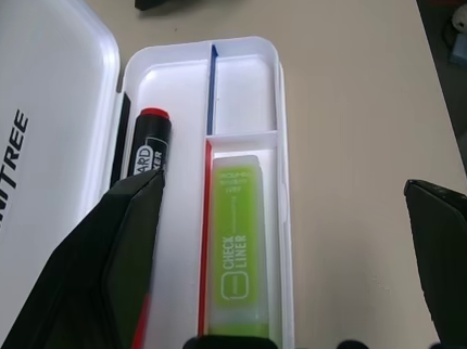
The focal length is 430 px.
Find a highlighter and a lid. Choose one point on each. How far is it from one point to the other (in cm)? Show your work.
Highlighter: at (243, 247), depth ≈ 18.5 cm
Lid: at (5, 129), depth ≈ 16.6 cm
Gap across the image ≈ 10.4 cm
Depth gap = 18.5 - 16.6 = 1.9 cm
Distance = sqrt(gap across the image^2 + depth gap^2) = sqrt(10.4^2 + 1.9^2) = 10.6 cm
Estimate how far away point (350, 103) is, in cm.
23.2
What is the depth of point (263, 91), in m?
0.239
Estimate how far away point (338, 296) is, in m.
0.190
